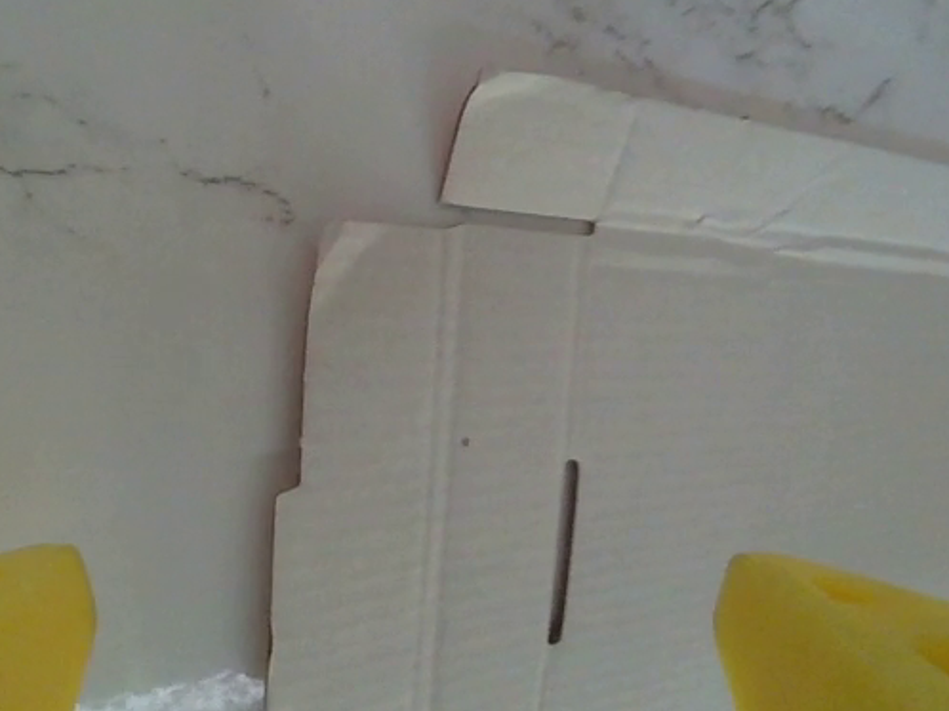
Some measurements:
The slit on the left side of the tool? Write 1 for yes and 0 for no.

0

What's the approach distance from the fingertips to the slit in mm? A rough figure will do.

55 mm

